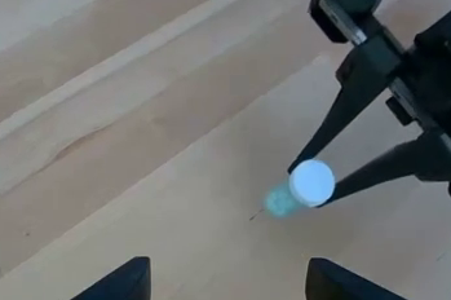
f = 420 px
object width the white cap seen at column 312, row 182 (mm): 28
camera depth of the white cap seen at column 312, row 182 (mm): 252
